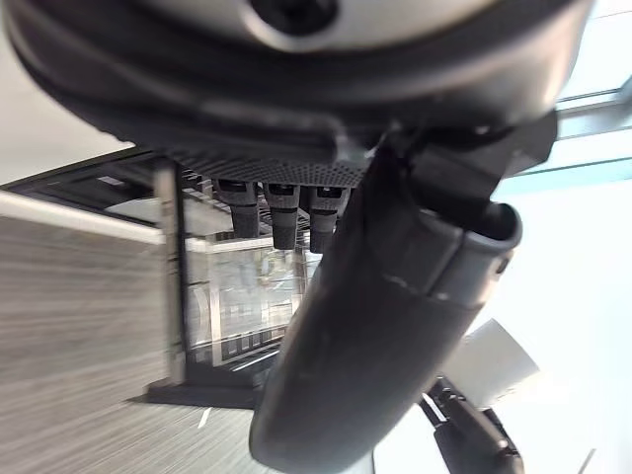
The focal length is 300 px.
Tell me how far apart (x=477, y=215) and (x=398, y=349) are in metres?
0.03

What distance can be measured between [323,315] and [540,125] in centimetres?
5.0

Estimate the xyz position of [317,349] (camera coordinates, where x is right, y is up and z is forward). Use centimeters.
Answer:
(-0.3, -2.1, 6.1)

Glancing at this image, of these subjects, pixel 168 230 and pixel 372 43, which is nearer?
pixel 372 43

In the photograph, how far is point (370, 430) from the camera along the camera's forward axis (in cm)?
6.8

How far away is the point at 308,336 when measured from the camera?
0.202ft

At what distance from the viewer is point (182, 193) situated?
1.451 ft

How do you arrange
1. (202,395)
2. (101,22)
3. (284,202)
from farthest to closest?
(202,395), (284,202), (101,22)

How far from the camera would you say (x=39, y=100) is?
0.834 feet

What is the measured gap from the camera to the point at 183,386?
0.41 m

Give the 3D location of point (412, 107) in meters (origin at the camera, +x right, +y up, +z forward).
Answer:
(0.013, 0.022, 0.047)

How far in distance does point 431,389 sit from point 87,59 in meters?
0.43

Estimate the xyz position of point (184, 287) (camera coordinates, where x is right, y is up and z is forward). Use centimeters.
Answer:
(-20.8, -5.7, 42.7)

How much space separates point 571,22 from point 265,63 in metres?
0.04

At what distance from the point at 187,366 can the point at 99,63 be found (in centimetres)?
45.2

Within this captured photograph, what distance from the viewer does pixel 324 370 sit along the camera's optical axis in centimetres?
6.2

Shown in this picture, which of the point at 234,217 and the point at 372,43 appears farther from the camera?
the point at 234,217

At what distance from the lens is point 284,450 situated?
0.07 metres

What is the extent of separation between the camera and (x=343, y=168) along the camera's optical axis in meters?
0.08

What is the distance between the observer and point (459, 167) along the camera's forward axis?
5.1cm

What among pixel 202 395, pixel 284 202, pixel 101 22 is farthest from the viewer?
pixel 202 395

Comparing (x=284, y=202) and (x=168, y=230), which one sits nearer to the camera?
(x=284, y=202)

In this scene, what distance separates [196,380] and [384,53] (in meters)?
0.47
